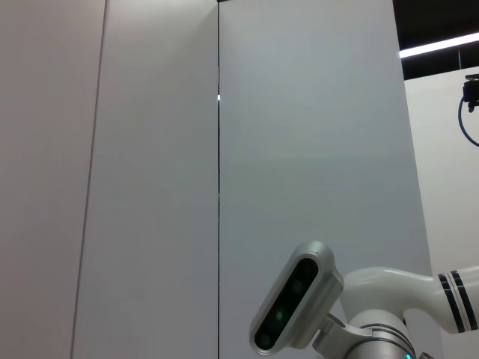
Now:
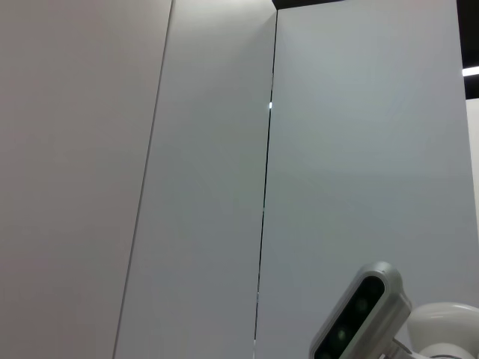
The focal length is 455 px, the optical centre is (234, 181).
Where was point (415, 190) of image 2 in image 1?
[362, 172]
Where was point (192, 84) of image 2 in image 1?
[134, 81]
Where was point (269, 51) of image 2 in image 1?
[213, 44]
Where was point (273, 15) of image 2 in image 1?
[214, 8]
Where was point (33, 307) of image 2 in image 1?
out of view
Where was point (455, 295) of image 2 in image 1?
[404, 269]
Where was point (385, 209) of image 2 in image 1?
[334, 193]
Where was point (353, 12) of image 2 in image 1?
[292, 1]
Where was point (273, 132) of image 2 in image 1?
[223, 124]
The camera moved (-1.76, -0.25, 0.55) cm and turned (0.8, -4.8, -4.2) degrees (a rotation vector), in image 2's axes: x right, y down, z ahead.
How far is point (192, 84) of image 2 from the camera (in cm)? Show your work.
Same point in image 1: (134, 81)
Lens distortion: small
Without the rotation = (134, 81) rotated by (-0.8, 4.8, 4.2) degrees = (181, 83)
Shift in x = 181 - 192 = -11 px
Pixels from centre = 181 - 234 = -53 px
Depth = (focal length × move right - pixels from centre × move ahead) / shift = (455 × (-1.76) - (-53) × 0.55) / (-11) = (-800.8 - (-29.15)) / (-11) = -771.65 / (-11) = 70.1 cm
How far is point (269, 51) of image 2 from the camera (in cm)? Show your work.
Same point in image 1: (213, 44)
Lens distortion: small
Without the rotation = (213, 44) rotated by (-0.8, 4.8, 4.2) degrees = (261, 51)
Shift in x = 261 - 269 = -8 px, too small to triangulate
Estimated depth ≈ 104.6 cm
